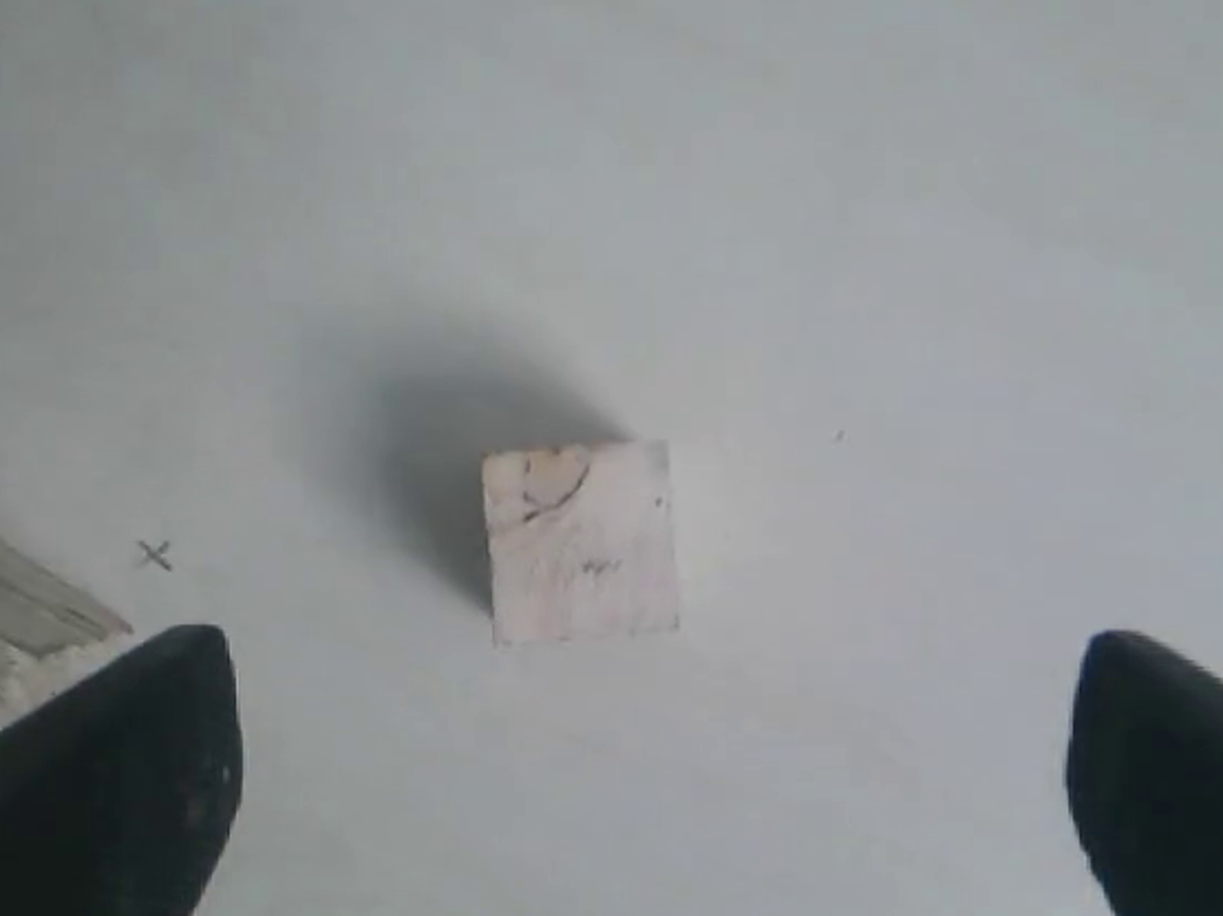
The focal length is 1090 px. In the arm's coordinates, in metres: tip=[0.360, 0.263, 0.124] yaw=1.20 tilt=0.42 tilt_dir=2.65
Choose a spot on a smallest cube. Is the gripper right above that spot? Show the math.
Smallest cube: pixel (583, 539)
Spot straight below the gripper: (613, 587)
Gap right in the image ≈ -0.006 m
Gap up in the image ≈ 0.010 m
Image right, in the arm's axes = (cos(yaw), sin(yaw)) = (cos(1.20), sin(1.20)) = (0.362, 0.932)
Image up, in the arm's axes = (-sin(yaw), cos(yaw)) = (-0.932, 0.362)
Move = gap right × image right + gap up × image up = -0.006 × (0.362, 0.932) + 0.010 × (-0.932, 0.362) = (-0.011, -0.002) m
New position = tip + move = (0.360, 0.263) + (-0.011, -0.002) = (0.349, 0.261) m
Length of the move = √((-0.011)² + (-0.002)²) = 0.011 m
Lined up (within 0.02 m)? 0.011 < 0.02, so yes
